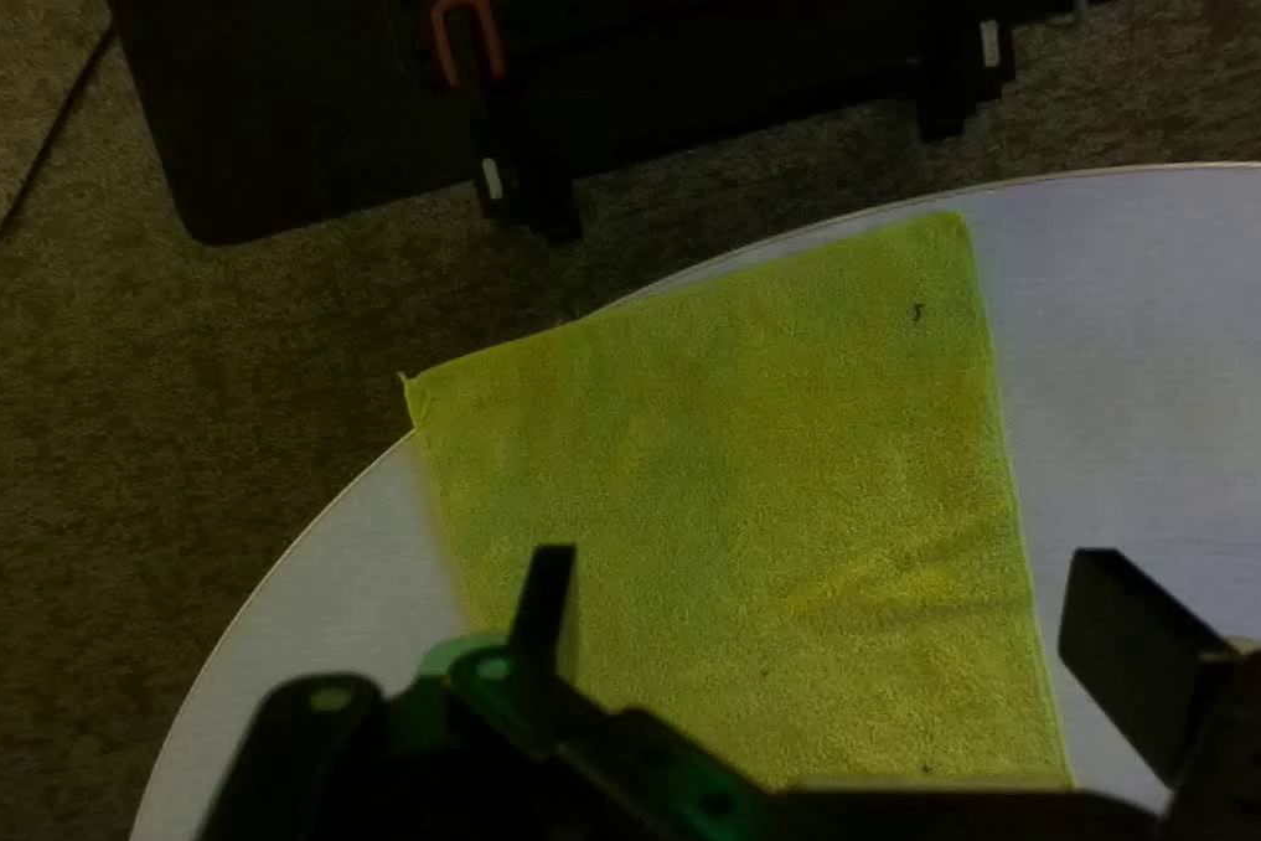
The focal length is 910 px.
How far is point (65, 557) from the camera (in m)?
1.500
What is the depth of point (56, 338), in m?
1.416
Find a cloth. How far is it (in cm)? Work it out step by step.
Pixel: (739, 432)
Edges: (466, 605), (1014, 495)
Apparent size = √((1014 − 466)² + (605 − 495)²) = 559 px
True size ≈ 32.0 cm
Distance from the camera = focal length × true size / apparent size = 910 × 32.0 / 559 = 52.1 cm
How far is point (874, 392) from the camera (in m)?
0.486
